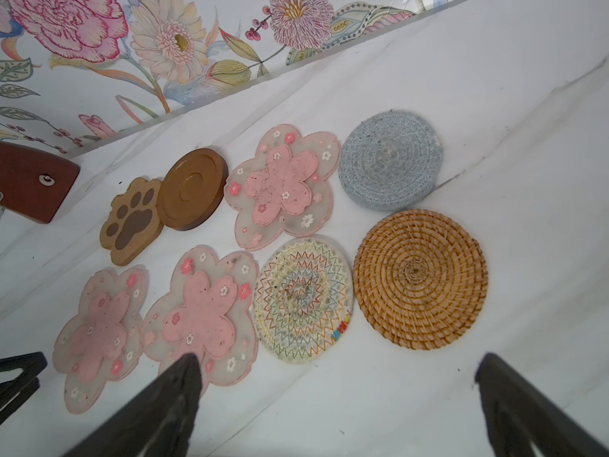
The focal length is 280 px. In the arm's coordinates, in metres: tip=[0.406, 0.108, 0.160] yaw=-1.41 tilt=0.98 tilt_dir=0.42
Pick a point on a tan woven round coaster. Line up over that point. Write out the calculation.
Tan woven round coaster: at (419, 278)
Spot straight below the gripper: (402, 362)
Gap right in the image ≈ 0.021 m
Gap up in the image ≈ 0.057 m
Image right, in the arm's axes = (cos(yaw), sin(yaw)) = (cos(-1.41), sin(-1.41)) = (0.160, -0.987)
Image up, in the arm's axes = (-sin(yaw), cos(yaw)) = (0.987, 0.160)
Move = gap right * image right + gap up * image up = 0.021 * (0.160, -0.987) + 0.057 * (0.987, 0.160) = (0.060, -0.012) m
New position = tip + move = (0.406, 0.108) + (0.060, -0.012) = (0.466, 0.096) m
Distance to move = sqrt(0.060^2 + (-0.012)^2) = 0.061 m
Lined up before the move (within 0.02 m)? 0.061 >= 0.02, so no
